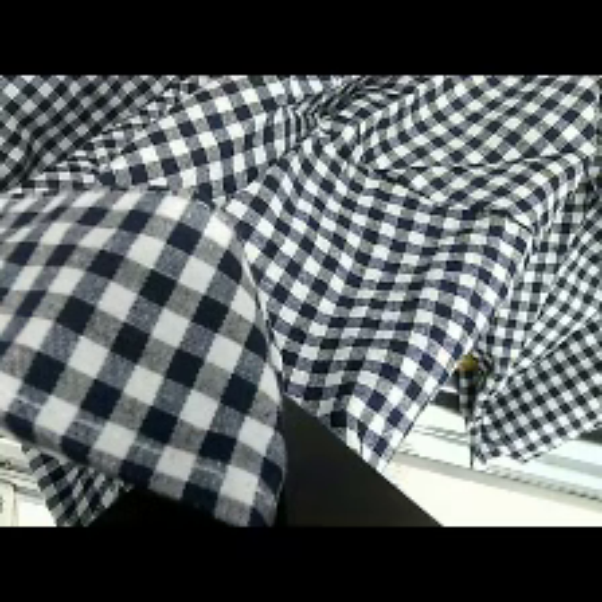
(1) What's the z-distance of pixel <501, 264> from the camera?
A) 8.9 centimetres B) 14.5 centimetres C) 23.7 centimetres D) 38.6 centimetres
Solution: C
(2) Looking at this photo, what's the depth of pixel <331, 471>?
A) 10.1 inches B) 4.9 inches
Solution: B
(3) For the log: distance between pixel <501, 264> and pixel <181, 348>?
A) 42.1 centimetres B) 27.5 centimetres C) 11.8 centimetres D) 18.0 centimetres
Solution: D
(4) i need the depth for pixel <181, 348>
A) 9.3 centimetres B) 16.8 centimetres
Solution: A
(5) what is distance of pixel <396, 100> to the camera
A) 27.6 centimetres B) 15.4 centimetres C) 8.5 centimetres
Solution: A
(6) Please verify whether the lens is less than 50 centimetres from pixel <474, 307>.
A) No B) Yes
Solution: B
